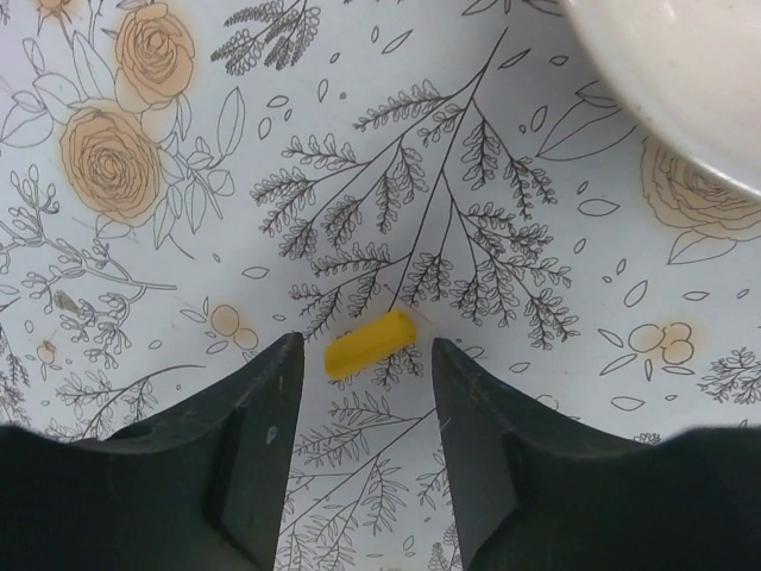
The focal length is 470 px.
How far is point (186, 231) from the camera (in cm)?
15.9
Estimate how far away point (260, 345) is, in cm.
16.9
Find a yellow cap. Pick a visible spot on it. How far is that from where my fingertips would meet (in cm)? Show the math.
Where the fingertips would meet: pixel (366, 346), depth ≈ 14.9 cm
Yellow cap: pixel (384, 336), depth ≈ 14.8 cm
Forward = object depth - fingertip depth = 14.8 - 14.9 = -0.1 cm
Right of the fingertips ≈ 0.6 cm
Down from the fingertips ≈ -0.3 cm
Total distance = √(forward² + right² + down²) = √((-0.1)² + 0.6² + (-0.3)²) = 0.7 cm
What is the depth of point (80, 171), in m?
0.161
